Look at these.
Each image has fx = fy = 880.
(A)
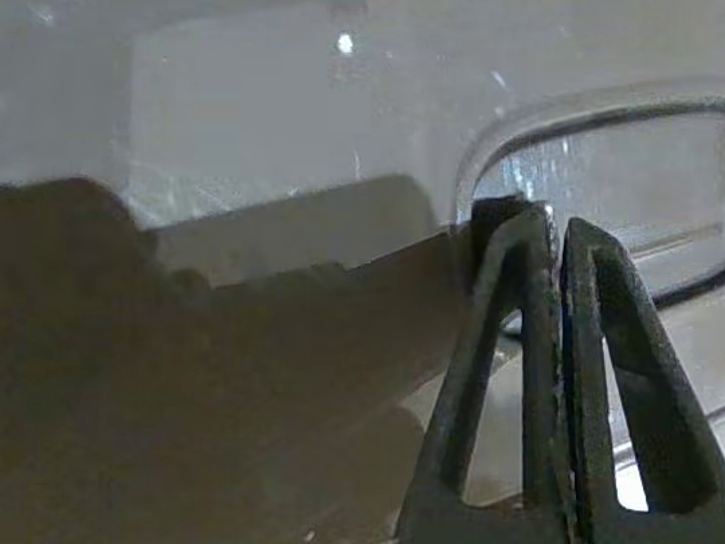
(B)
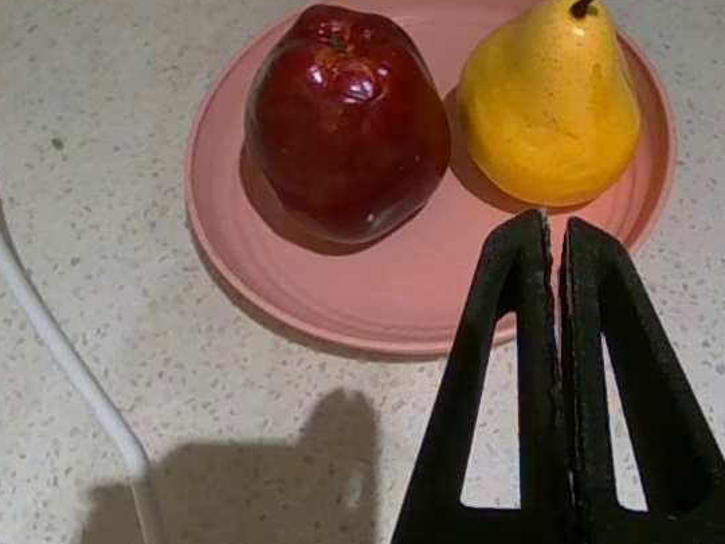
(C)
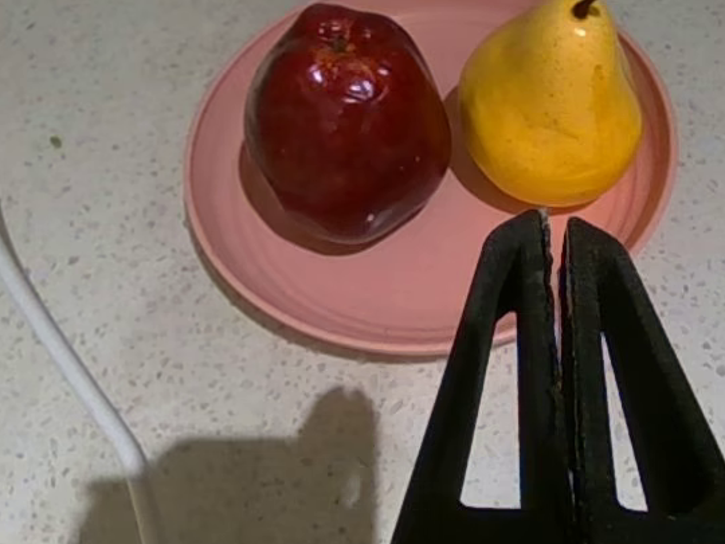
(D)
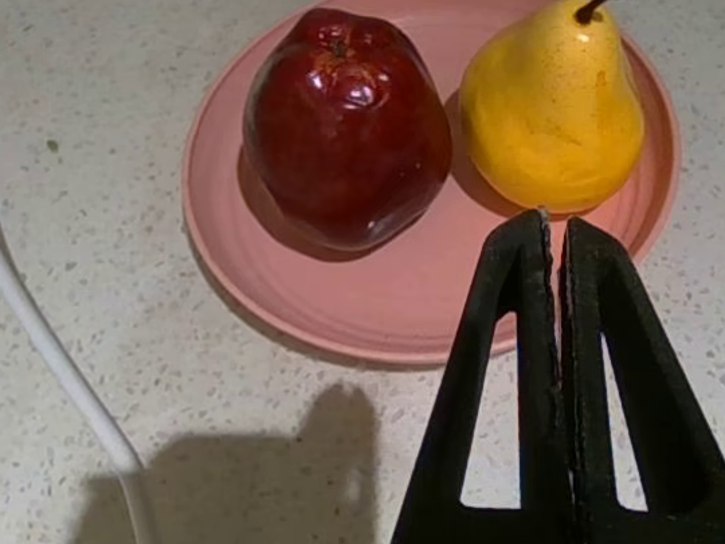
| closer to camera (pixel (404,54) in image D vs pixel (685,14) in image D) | Pixel (404,54) in image D |
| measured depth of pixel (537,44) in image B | 11.3 inches |
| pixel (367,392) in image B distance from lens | 12.5 inches |
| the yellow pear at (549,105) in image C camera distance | 11.6 inches |
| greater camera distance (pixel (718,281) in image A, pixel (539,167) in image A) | Pixel (718,281) in image A |
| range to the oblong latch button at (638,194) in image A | 6.0 inches |
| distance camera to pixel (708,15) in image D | 15.7 inches |
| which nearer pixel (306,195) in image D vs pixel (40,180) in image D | Pixel (306,195) in image D |
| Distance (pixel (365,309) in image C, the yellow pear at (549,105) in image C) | 3.9 inches |
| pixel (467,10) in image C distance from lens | 15.8 inches |
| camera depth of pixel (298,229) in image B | 13.7 inches |
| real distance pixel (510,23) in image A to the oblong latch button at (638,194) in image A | 1.6 inches |
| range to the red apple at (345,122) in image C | 11.2 inches |
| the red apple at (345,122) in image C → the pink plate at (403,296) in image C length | 2.9 inches |
